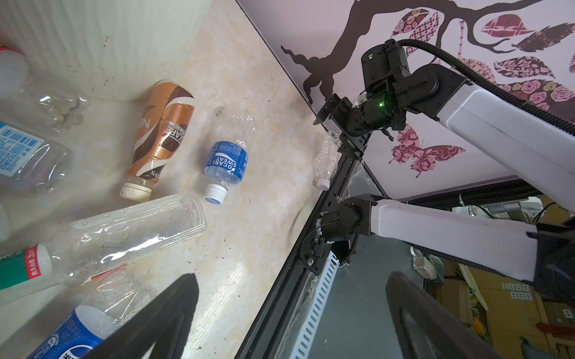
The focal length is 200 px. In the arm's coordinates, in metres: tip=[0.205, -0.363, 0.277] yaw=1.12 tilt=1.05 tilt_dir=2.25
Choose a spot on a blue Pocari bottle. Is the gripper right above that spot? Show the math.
Blue Pocari bottle: at (226, 162)
Going straight down, the gripper lands at: (177, 275)
Gap right in the picture: about 0.027 m
Gap up in the picture: about 0.151 m
Picture right, in the arm's axes = (cos(yaw), sin(yaw)) = (cos(1.12), sin(1.12)) = (0.436, 0.900)
Picture up, in the arm's axes = (-sin(yaw), cos(yaw)) = (-0.900, 0.436)
Move = gap right * picture right + gap up * picture up = 0.027 * (0.436, 0.900) + 0.151 * (-0.900, 0.436) = (-0.124, 0.090) m
Goal = tip + move = (0.205, -0.363) + (-0.124, 0.090) = (0.081, -0.273) m
Length of the move = sqrt((-0.124)^2 + 0.090^2) = 0.153 m
Lined up (within 0.02 m)? 0.153 >= 0.02, so no
